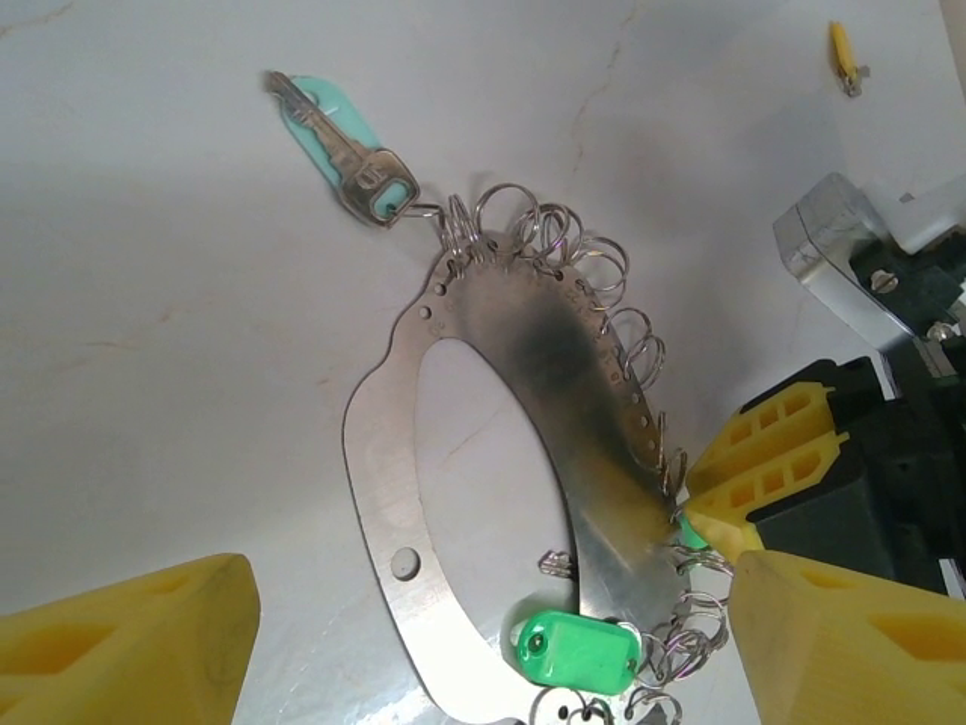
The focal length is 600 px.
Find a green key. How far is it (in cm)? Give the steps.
Position in the image: (565, 650)
Opposite edges: (571, 687), (585, 618)
Size in the image = sqrt((585 - 571)^2 + (687 - 618)^2) = 70 px
Physical size: about 2.2 cm
Depth = focal length * physical size / size in the image = 600 * 2.2 / 70 = 18.9 cm
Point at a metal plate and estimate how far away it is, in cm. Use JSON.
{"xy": [532, 323], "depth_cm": 20.9}
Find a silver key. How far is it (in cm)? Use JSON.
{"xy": [370, 172], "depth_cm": 18.1}
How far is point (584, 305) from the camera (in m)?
0.23
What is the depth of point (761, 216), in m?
0.31
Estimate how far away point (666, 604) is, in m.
0.22
